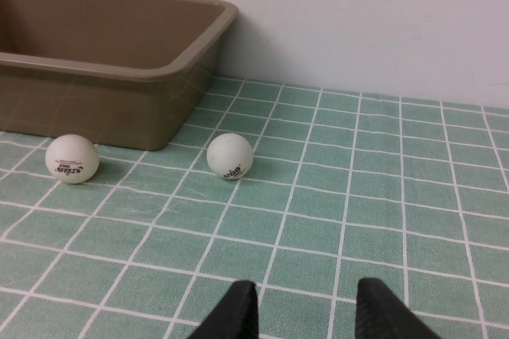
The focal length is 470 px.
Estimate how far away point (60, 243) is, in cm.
33.6
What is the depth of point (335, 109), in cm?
54.3
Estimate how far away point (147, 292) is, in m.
0.306
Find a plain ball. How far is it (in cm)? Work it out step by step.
Location: (229, 157)
Opposite edges: (206, 156), (253, 156)
Size in the image = 253 - 206 = 47 px
Real size ≈ 3.9 cm
Distance = focal length · real size / size in the image = 470 · 3.9 / 47 = 39.0 cm
